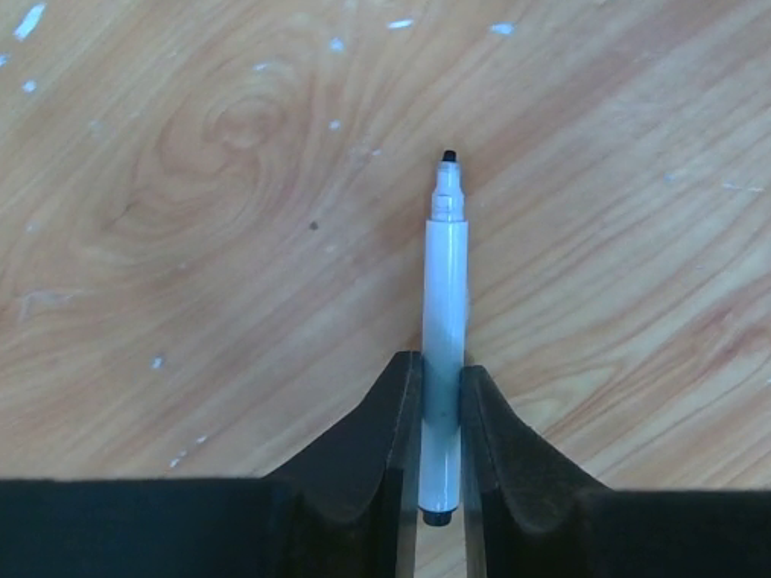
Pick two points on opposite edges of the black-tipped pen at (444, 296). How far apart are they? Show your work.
Physical span: about 8.2 cm
Endpoints: (441, 525), (447, 151)
Apparent span = sqrt((447 - 441)^2 + (525 - 151)^2) = 374 px
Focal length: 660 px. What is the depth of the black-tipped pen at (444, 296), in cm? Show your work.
Distance = focal length * physical span / apparent span = 660 * 8.2 / 374 = 14.5 cm
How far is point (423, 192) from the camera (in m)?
0.14
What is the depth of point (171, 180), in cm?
14.5
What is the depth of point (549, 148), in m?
0.14
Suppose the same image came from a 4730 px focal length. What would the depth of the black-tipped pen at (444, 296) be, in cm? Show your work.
Distance = focal length * physical span / apparent span = 4730 * 8.2 / 374 = 103.7 cm
